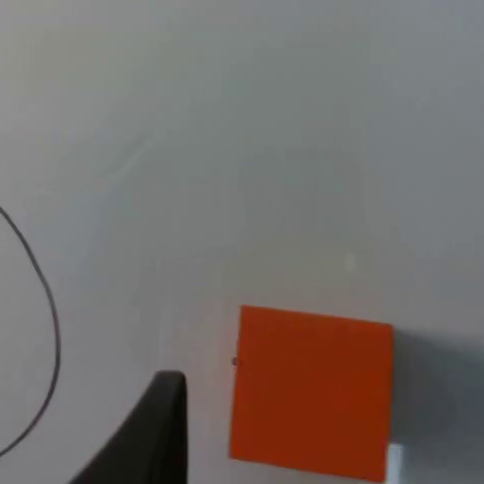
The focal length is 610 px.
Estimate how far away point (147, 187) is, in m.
0.273
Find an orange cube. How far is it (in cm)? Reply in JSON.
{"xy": [312, 408], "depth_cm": 19.6}
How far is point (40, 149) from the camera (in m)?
0.283
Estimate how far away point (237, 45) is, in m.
0.278
